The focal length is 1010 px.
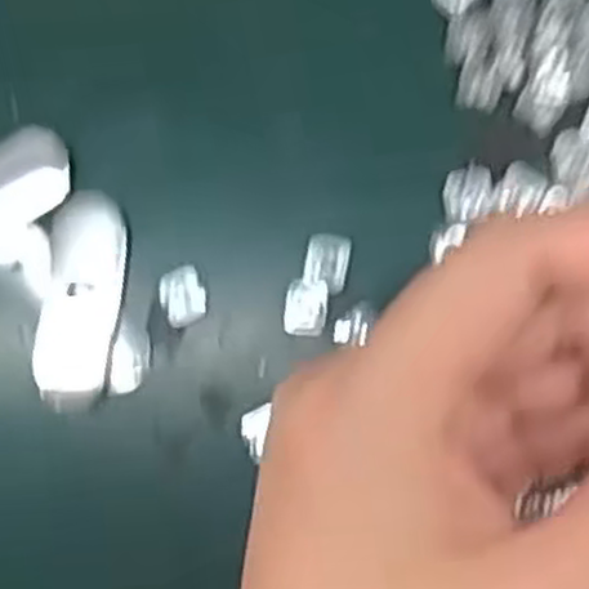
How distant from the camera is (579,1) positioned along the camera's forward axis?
0.816 ft

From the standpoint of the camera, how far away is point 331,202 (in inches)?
9.90

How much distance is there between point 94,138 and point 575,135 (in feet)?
0.38

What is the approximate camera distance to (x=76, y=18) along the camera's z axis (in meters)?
0.26

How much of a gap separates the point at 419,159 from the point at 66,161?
88 mm

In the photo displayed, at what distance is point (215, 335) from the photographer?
250 mm

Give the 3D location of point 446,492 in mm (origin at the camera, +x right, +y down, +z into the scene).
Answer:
(24, 31, 157)

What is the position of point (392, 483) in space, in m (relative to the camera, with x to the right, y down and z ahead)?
(0.015, 0.030, 0.156)

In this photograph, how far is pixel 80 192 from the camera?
254 mm

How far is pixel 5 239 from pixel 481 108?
4.77 inches

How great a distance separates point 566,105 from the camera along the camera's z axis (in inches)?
9.69

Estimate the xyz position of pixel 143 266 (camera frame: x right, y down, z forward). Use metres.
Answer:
(-0.038, -0.007, 0.252)

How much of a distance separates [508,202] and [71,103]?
11.1 cm

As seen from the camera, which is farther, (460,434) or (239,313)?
(239,313)

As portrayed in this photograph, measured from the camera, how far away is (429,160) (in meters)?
0.25

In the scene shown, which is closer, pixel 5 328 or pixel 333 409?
pixel 333 409

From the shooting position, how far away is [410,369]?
0.16 metres

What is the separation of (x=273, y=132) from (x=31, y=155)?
6.1cm

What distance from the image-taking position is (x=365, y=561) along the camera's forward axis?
157 millimetres

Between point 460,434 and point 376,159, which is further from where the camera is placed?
point 376,159
